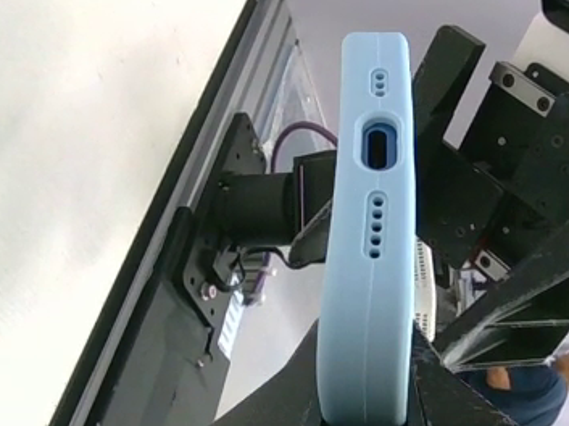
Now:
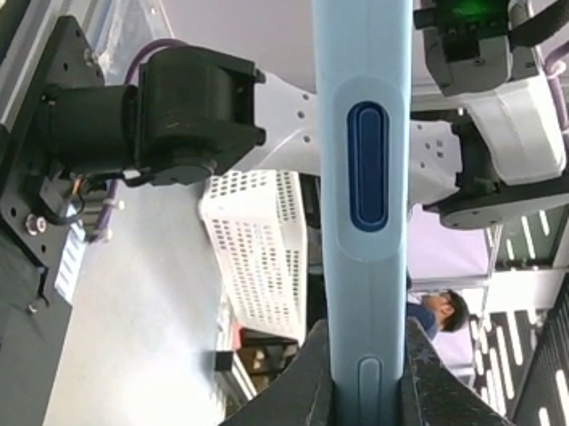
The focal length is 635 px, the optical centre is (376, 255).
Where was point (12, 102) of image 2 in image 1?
[196, 188]
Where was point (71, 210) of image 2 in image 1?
[235, 279]
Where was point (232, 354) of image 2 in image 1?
hidden
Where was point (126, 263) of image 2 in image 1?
[274, 324]
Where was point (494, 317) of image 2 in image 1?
out of view
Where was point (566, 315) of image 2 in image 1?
out of view
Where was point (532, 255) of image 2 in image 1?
out of view
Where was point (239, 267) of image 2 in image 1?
hidden
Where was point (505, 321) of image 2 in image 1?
out of view
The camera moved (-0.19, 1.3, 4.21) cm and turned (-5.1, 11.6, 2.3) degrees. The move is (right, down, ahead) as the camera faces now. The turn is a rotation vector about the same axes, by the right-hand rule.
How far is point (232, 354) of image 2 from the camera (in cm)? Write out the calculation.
In image 1: hidden, so can't triangulate
Depth by eye ≈ 88.8 cm
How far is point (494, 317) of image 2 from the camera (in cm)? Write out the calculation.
In image 1: out of view, so can't triangulate
Depth by eye ≈ 491.4 cm
